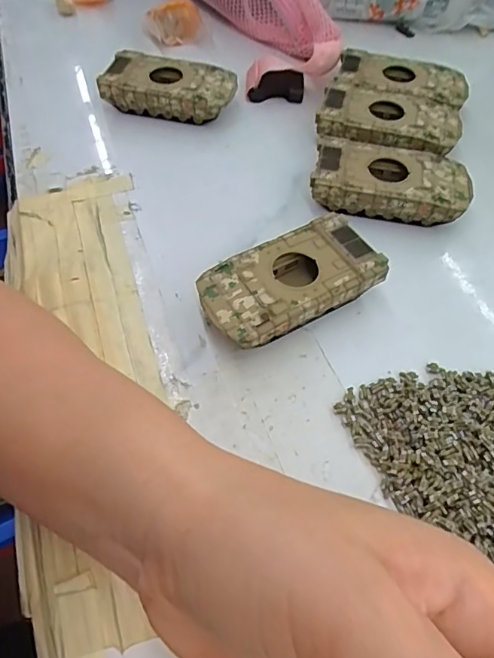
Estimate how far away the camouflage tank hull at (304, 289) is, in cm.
27.7
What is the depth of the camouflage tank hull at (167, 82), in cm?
38.3
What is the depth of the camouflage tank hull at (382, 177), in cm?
32.5
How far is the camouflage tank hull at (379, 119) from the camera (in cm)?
35.9
